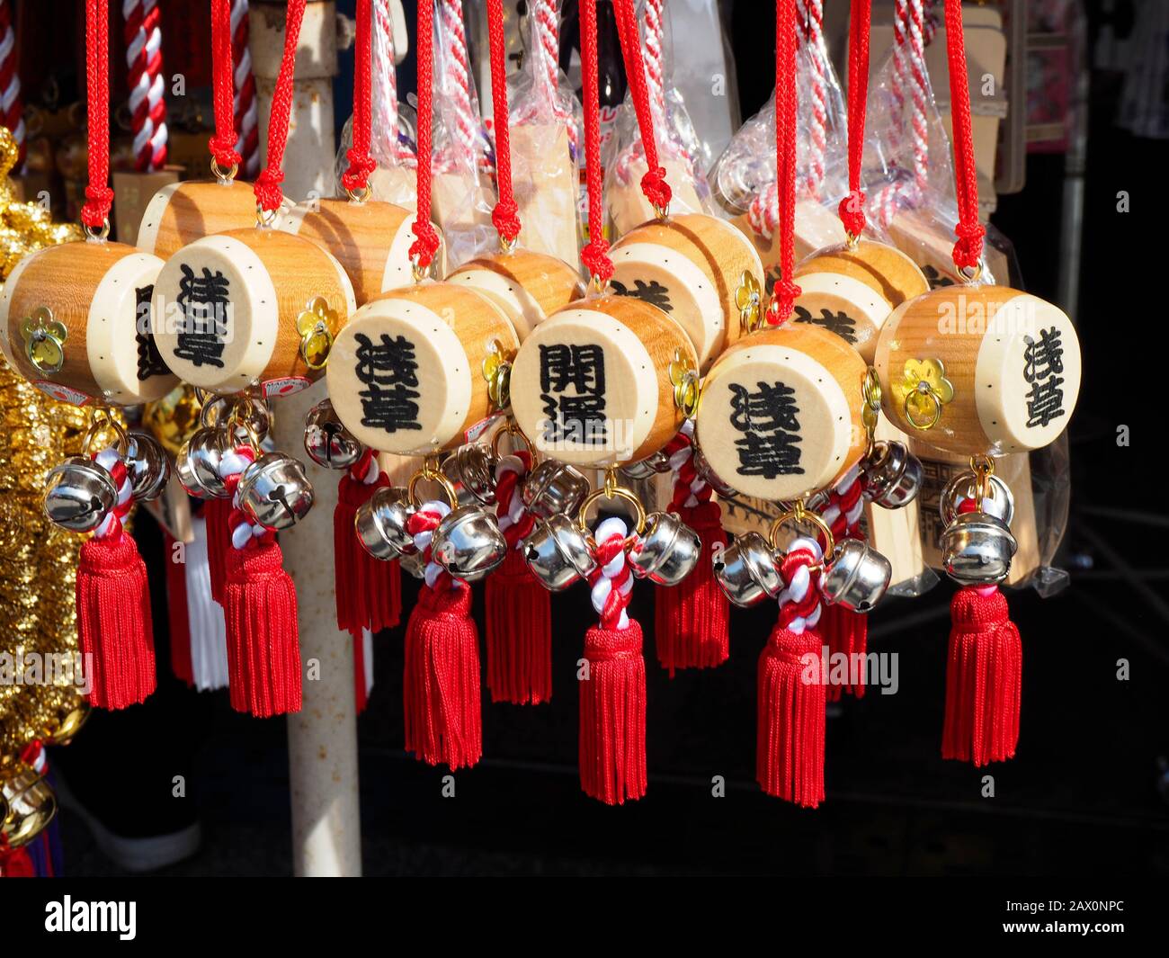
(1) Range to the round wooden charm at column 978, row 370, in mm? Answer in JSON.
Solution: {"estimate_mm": 422}
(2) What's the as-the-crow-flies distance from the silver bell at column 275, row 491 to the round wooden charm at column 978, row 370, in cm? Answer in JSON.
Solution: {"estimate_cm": 15.9}
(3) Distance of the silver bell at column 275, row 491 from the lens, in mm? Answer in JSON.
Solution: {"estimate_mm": 463}
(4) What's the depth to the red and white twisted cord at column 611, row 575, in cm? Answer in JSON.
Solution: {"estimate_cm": 45.1}
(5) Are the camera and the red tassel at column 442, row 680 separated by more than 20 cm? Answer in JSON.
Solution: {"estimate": true}
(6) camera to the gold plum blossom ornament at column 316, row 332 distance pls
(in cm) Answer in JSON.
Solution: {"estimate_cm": 45.0}
